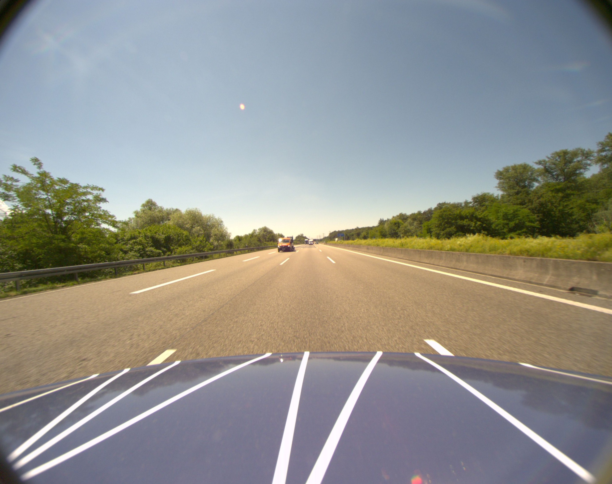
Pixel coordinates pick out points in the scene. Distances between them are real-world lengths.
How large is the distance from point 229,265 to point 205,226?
1086 inches

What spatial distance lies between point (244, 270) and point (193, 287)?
451 cm

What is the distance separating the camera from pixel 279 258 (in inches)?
845

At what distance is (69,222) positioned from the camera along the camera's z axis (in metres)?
12.0

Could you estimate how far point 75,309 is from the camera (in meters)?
5.99

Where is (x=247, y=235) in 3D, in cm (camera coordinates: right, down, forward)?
(-1589, -238, 5750)

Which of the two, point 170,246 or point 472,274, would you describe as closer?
point 472,274

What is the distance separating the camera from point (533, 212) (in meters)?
57.1

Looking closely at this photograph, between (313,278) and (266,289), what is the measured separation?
8.37 feet

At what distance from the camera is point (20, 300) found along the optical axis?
734cm

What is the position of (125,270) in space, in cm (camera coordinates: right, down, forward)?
(-1231, 173, 1456)

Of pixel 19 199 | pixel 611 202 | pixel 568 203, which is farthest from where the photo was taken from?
pixel 568 203

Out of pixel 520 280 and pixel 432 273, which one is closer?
pixel 520 280

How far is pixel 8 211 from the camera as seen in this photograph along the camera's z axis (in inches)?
429

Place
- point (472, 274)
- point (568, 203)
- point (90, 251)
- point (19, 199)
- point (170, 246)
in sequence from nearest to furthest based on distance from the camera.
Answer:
point (472, 274) → point (19, 199) → point (90, 251) → point (170, 246) → point (568, 203)

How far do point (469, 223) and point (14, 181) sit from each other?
6484 centimetres

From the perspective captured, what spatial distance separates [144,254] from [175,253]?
2.57 meters

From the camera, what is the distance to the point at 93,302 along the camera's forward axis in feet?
21.9

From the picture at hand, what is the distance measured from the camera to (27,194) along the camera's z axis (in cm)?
1045

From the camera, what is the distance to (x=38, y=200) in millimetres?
11490

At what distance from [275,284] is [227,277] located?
3.54 metres

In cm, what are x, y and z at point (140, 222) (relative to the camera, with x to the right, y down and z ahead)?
(-3003, -399, 3865)

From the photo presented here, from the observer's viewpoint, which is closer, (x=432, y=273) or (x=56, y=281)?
(x=432, y=273)
